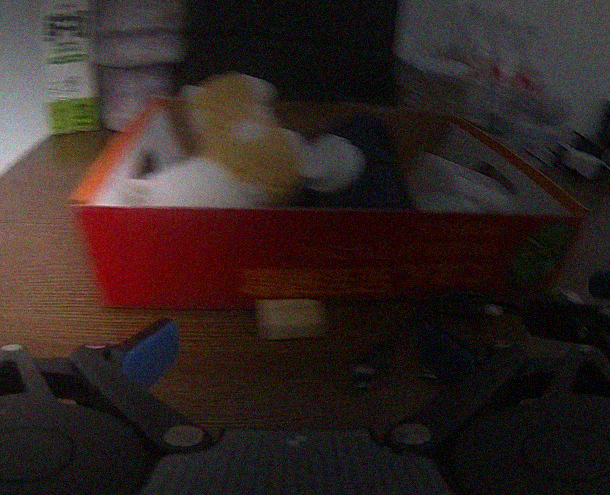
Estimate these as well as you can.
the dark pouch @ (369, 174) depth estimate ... 253mm
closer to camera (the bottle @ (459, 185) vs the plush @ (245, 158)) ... the plush
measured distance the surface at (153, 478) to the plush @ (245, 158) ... 207mm
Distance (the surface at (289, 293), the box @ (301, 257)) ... 28mm
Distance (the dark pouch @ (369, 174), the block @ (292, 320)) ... 110mm
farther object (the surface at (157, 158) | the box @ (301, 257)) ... the surface at (157, 158)
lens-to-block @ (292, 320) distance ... 209mm
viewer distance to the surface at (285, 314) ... 211mm
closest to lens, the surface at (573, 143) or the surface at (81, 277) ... the surface at (81, 277)
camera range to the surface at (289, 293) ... 221mm
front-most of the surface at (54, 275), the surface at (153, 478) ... the surface at (153, 478)
